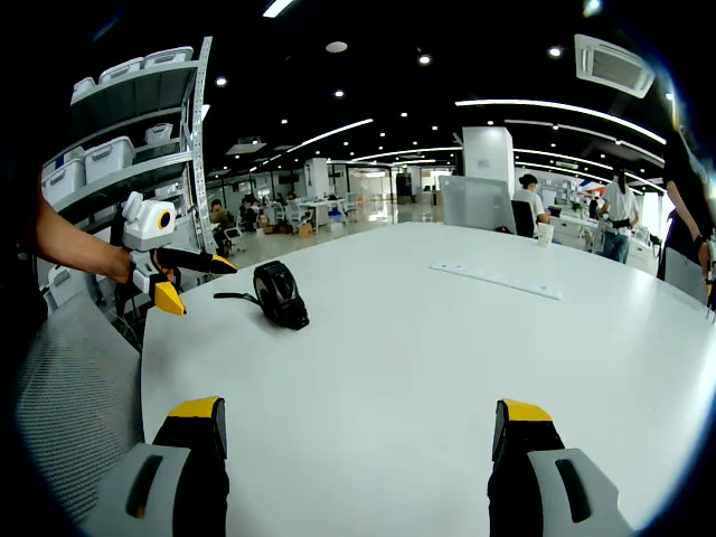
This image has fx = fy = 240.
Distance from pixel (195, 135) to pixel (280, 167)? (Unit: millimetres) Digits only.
5560
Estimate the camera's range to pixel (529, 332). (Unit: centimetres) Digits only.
25.9
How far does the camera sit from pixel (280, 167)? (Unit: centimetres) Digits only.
540.5
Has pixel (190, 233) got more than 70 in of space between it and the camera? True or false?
false
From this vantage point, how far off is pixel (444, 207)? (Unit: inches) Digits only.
43.7
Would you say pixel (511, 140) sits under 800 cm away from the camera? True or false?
true
